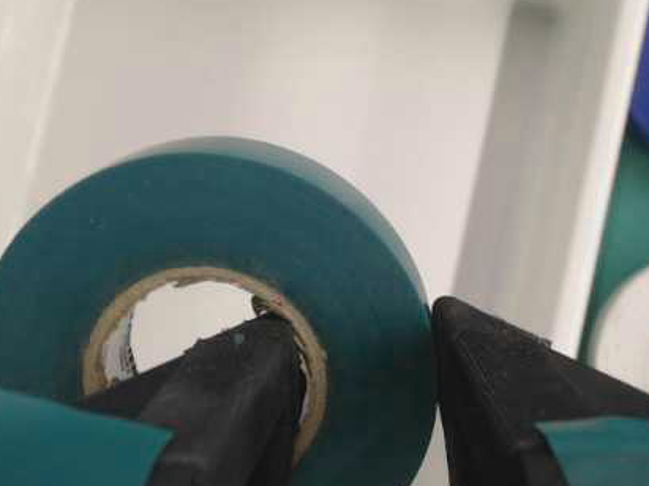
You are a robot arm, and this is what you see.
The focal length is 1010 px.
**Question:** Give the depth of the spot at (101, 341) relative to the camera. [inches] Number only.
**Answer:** 5.9

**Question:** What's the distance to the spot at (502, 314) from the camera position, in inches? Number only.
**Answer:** 13.7

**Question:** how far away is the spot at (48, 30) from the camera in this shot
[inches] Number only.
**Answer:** 14.5

